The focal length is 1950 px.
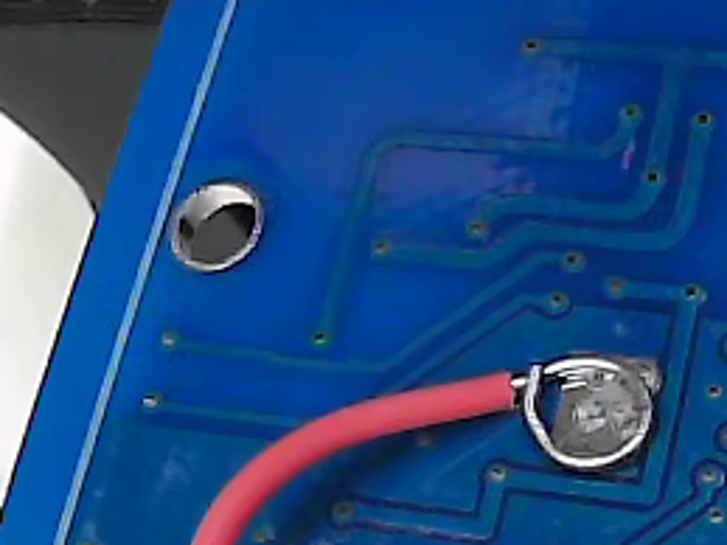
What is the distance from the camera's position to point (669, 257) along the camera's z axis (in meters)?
0.14

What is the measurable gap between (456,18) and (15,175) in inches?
4.90

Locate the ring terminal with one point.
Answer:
(593, 408)

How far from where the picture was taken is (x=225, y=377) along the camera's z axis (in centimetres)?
14.7

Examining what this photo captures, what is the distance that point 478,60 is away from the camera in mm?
152

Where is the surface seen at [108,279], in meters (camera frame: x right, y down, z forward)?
(-0.020, 0.000, 0.155)

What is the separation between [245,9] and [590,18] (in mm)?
30

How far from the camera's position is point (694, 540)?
0.425 ft

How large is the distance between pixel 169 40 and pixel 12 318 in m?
0.10

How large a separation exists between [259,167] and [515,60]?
2.2 centimetres

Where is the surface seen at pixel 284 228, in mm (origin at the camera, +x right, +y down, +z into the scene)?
(-6, -3, 151)

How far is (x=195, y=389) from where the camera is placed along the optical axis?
0.483 ft

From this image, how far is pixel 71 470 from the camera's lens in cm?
14.8

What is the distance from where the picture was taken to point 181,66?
6.38 inches

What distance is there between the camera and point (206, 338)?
149 mm
